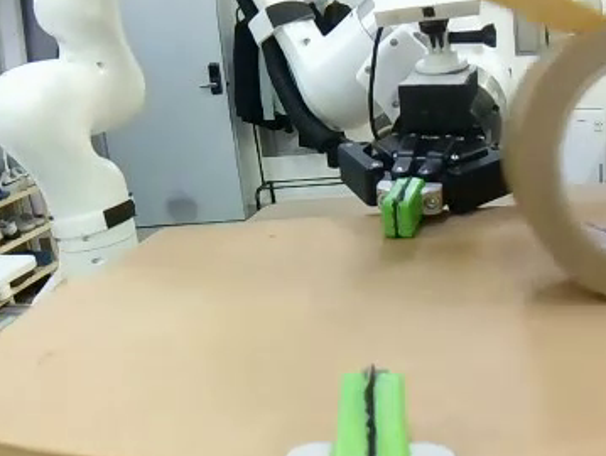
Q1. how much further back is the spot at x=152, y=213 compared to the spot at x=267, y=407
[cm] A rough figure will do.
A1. around 405 cm

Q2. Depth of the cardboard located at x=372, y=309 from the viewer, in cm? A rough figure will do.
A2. around 24 cm

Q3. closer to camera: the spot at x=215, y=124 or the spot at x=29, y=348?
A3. the spot at x=29, y=348

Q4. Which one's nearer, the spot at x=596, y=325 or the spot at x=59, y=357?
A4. the spot at x=596, y=325

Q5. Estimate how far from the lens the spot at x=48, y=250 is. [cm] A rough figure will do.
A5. around 331 cm

